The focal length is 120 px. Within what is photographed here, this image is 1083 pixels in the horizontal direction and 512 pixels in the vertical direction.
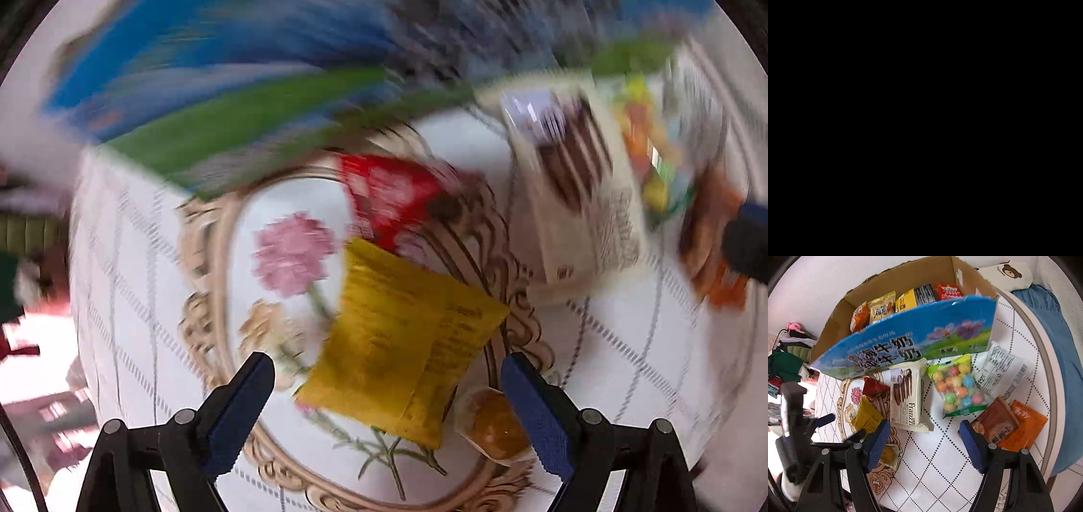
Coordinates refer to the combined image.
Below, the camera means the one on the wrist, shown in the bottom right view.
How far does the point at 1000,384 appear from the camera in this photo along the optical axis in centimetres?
15.1

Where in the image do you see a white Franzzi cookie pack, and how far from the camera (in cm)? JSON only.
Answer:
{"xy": [906, 393], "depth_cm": 18.7}

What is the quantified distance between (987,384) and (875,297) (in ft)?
1.189

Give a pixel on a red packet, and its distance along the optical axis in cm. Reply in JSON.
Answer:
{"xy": [873, 387], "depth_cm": 22.7}

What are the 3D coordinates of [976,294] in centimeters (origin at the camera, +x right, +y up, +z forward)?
(7.9, 14.4, 12.9)

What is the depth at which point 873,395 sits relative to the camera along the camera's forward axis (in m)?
0.230

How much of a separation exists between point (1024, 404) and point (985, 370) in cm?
8.8

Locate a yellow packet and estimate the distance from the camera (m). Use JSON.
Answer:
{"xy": [866, 416], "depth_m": 0.209}

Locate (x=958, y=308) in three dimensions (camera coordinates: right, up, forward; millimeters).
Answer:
(31, 75, 92)

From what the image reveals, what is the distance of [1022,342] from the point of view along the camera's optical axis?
146 mm

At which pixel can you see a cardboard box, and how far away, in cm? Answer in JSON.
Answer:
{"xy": [906, 343], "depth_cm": 14.6}

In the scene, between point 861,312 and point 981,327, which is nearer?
point 981,327

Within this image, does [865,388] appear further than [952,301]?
Yes

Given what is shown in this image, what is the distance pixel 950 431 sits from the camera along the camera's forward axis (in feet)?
0.581

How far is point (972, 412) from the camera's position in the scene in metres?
0.169

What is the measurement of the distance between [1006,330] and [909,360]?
0.601 ft

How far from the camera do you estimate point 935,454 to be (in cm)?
18.2

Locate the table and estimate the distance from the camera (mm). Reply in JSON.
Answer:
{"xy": [945, 462], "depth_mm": 175}

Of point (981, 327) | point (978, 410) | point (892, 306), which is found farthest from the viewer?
point (892, 306)

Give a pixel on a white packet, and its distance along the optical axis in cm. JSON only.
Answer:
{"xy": [1000, 372], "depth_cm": 14.7}

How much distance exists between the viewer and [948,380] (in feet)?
0.599

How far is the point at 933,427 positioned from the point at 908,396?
6.3 centimetres

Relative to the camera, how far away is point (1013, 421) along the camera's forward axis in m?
0.143
